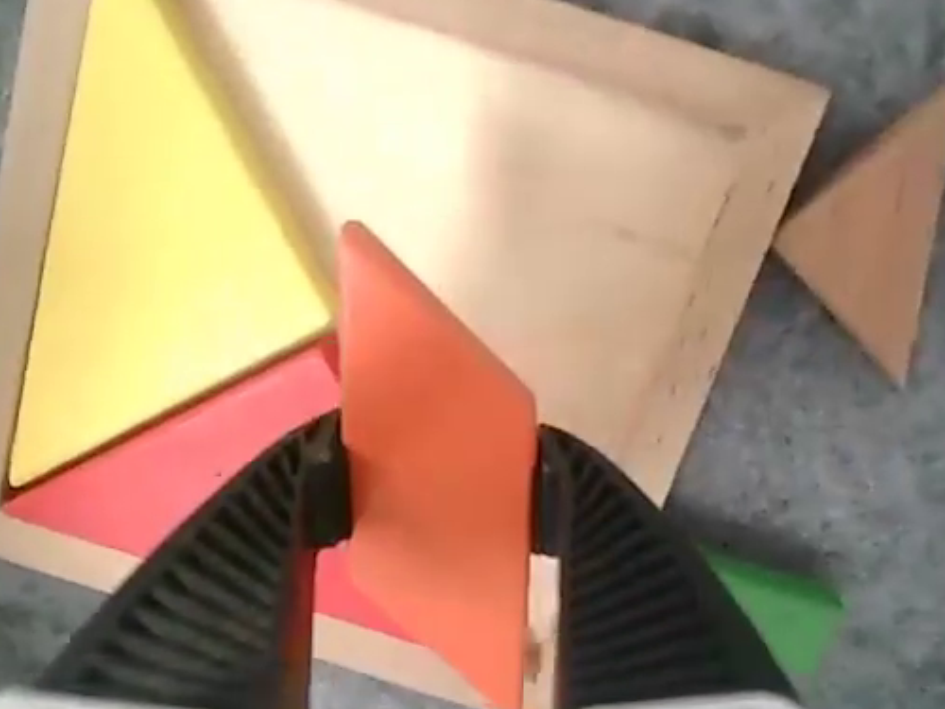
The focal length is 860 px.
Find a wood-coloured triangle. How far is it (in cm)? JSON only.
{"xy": [872, 225], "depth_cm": 13.2}
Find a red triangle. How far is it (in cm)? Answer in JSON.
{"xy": [169, 481], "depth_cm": 15.6}
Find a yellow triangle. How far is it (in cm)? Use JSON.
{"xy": [144, 235], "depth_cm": 14.7}
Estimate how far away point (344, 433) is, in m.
0.12
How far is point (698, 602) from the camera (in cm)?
9.1
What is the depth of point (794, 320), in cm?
14.6
